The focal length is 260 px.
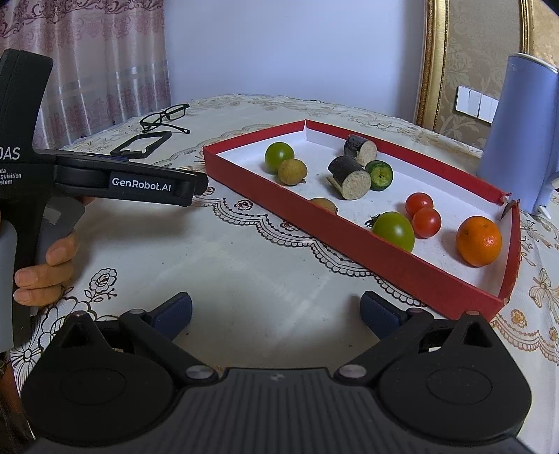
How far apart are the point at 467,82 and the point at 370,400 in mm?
962

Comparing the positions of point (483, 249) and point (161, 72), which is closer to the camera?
point (483, 249)

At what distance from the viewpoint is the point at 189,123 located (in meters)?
0.513

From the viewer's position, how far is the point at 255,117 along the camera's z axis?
52.6 cm

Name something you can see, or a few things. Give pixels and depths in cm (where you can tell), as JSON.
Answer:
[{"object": "green tomato", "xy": [278, 156], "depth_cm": 27.7}, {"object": "blue kettle", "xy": [517, 140]}, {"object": "red tray", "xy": [384, 255], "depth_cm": 15.7}, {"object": "tan longan", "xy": [292, 171], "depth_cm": 25.8}]

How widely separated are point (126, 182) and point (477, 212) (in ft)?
1.085

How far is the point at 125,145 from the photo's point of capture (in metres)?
0.422

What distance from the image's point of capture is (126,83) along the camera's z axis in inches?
39.43

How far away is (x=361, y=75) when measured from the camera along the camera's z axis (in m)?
0.816

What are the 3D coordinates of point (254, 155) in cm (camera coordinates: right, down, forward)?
(-2.8, -10.3, 33.7)

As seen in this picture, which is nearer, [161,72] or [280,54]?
[280,54]

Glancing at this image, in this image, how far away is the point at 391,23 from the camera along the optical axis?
2.097 feet

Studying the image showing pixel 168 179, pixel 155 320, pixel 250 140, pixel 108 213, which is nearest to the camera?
pixel 155 320

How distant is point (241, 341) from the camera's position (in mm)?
136

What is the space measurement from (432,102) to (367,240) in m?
0.806

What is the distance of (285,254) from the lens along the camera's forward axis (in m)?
0.194

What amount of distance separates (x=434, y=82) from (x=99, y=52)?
1361mm

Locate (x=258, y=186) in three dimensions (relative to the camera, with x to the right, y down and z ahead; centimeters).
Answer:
(-1.5, -4.1, 22.6)
